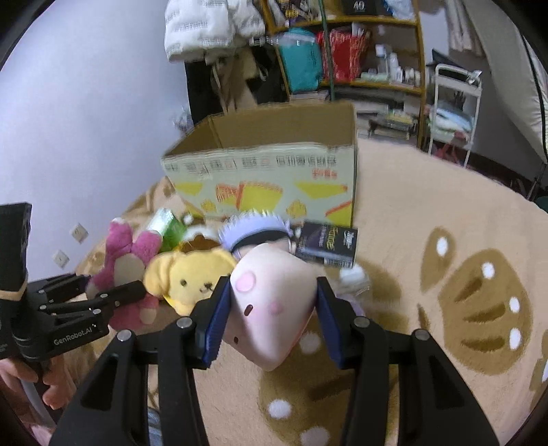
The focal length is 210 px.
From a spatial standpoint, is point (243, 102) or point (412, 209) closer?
point (412, 209)

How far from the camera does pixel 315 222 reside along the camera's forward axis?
0.242 metres

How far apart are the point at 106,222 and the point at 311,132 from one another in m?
1.240

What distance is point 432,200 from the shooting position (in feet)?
0.807

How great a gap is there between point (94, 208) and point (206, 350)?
128.6 centimetres

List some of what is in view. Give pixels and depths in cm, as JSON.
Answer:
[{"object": "beige patterned rug", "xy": [427, 219], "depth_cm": 22.8}, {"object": "cardboard box", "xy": [274, 174], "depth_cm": 21.3}]

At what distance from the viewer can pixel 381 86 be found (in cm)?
68.3

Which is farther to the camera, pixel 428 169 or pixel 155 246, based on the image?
pixel 428 169

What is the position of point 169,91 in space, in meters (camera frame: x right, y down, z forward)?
(-0.619, -0.816, 0.958)

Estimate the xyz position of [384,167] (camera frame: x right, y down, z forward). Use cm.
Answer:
(19.1, -10.2, 31.5)

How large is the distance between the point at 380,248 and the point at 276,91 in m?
1.126

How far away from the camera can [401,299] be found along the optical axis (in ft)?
0.588

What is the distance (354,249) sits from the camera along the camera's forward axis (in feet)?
0.692

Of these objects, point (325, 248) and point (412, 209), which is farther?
point (412, 209)

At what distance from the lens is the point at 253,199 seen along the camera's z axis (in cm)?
25.2

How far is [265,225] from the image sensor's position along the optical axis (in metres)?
0.231

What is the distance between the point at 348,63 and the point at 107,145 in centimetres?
127.5

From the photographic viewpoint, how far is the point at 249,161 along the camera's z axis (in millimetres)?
206
